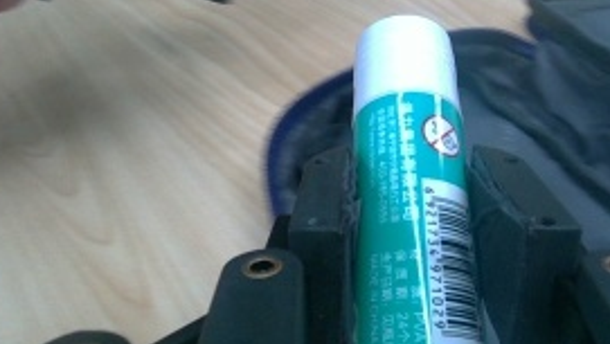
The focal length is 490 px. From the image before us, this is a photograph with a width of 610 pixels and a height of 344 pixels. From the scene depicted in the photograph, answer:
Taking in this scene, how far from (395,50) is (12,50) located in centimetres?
32.5

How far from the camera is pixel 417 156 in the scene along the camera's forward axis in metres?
0.087

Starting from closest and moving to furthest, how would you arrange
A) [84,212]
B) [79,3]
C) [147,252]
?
1. [147,252]
2. [84,212]
3. [79,3]

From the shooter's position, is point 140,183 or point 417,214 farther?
point 140,183

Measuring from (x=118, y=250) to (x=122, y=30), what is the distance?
17.6cm

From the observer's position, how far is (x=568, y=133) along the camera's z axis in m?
0.193

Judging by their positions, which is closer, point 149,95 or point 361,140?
point 361,140

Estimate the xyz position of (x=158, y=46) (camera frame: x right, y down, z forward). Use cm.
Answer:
(-8.9, -7.8, 31.6)

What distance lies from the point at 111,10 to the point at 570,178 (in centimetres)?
31.6

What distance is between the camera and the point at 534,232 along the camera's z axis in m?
0.066

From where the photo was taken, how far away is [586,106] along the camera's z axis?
18.7 centimetres

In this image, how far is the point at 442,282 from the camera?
2.97 inches

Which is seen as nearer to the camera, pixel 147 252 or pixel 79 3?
pixel 147 252

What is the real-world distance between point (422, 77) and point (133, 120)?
0.692ft

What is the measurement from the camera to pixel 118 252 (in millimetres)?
219

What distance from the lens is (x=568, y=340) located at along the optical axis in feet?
0.219

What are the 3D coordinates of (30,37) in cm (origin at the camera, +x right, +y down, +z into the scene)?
(-18.2, -9.1, 35.2)

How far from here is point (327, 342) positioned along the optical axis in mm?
74

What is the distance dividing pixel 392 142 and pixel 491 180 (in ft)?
0.063

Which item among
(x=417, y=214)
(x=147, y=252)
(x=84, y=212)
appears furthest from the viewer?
(x=84, y=212)

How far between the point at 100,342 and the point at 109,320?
0.150 metres

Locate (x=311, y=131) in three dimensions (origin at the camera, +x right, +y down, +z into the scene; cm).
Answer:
(0.3, -1.6, 19.8)

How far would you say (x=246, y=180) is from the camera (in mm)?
230
